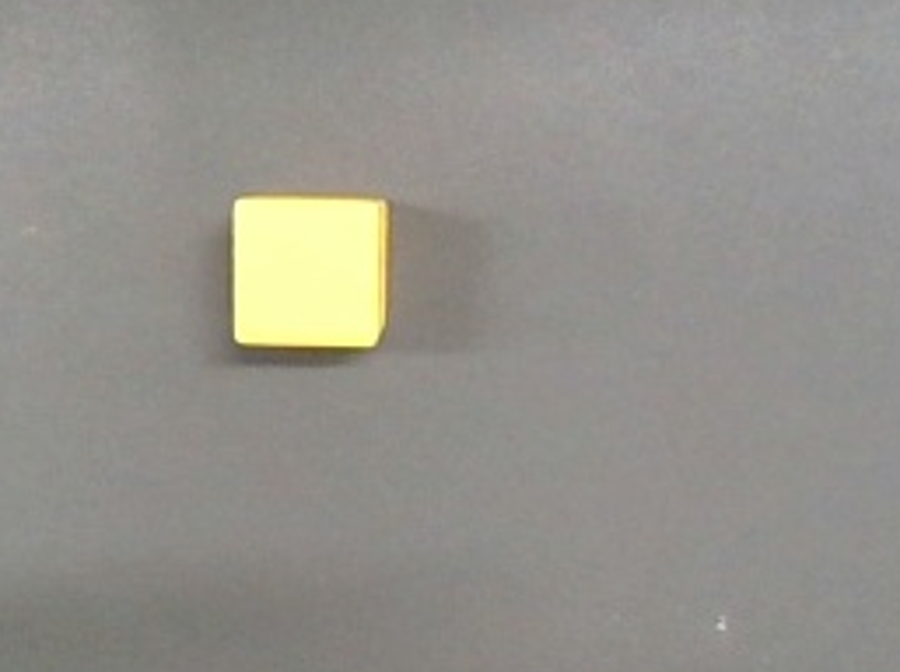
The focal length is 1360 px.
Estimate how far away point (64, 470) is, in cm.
53.3
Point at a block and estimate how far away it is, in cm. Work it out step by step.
Location: (309, 253)
Edge pixels: (309, 197), (309, 348)
Size in the image = 348 - 197 = 151 px
Real size: about 5.2 cm
Depth = focal length * real size / size in the image = 1360 * 5.2 / 151 = 46.8 cm
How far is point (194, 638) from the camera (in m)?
0.54
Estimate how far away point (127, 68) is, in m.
0.50
